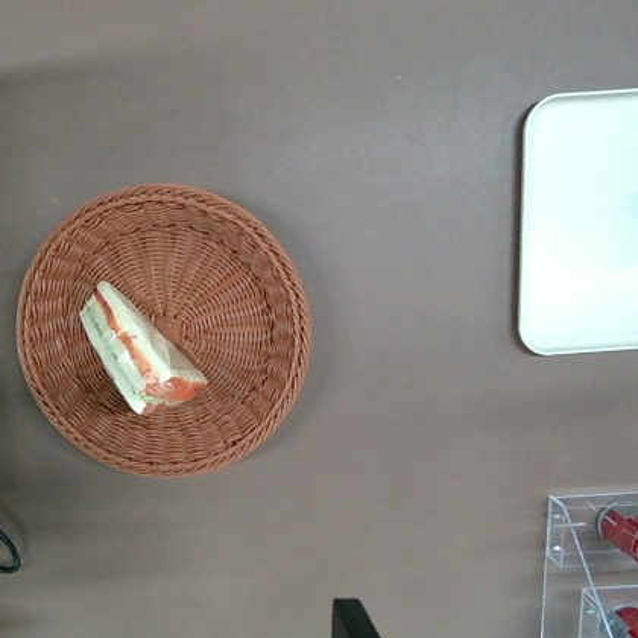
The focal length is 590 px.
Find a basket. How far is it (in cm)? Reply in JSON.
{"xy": [243, 272], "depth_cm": 61.5}
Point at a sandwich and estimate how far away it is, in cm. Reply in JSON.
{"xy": [140, 350], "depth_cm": 54.6}
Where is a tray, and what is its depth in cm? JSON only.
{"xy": [606, 228], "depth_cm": 61.8}
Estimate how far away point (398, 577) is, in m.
0.702
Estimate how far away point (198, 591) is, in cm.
70.5
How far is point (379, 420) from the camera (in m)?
0.662
